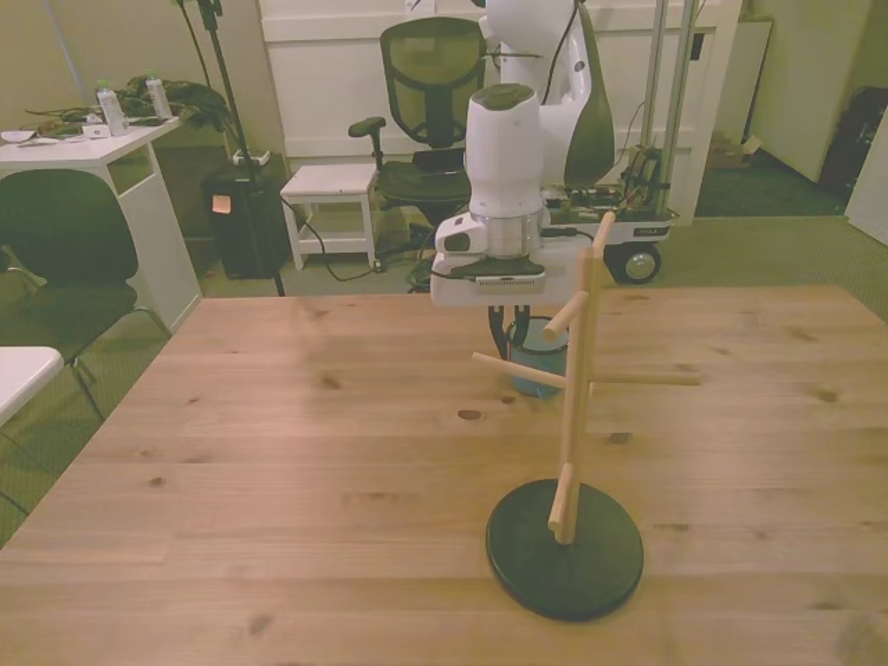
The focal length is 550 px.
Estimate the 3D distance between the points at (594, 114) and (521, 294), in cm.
22.7
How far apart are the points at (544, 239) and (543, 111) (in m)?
0.15
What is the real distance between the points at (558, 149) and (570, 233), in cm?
10.0
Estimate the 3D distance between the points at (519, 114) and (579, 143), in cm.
10.6
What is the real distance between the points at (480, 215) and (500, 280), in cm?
9.4
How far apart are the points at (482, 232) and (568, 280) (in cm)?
12.8
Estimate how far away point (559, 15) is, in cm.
69.6
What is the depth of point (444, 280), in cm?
69.1
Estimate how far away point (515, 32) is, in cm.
74.1
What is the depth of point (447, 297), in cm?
70.2
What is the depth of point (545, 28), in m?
0.71
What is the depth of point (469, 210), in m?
0.65
